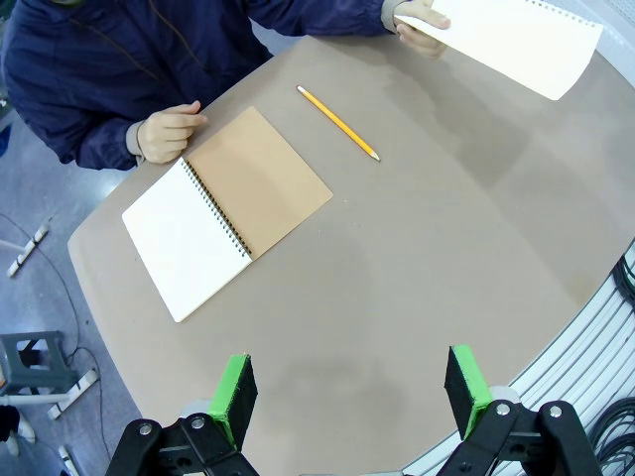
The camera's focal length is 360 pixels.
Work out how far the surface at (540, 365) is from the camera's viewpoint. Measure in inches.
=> Depth: 18.8 in.
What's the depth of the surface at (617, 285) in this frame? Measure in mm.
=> Maybe 462 mm.
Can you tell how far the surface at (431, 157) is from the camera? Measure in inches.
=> 17.9 in.
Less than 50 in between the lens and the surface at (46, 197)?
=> nope
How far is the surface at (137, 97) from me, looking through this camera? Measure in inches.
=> Around 19.7 in.
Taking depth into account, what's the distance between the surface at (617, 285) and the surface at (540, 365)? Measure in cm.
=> About 20.3 cm, straight-line.
